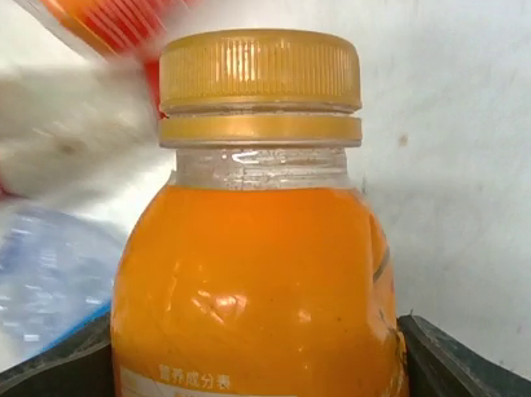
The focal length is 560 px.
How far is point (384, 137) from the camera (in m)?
0.266
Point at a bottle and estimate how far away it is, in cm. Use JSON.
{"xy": [259, 358], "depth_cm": 9.2}
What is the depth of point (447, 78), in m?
0.264
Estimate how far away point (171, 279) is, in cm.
9.7
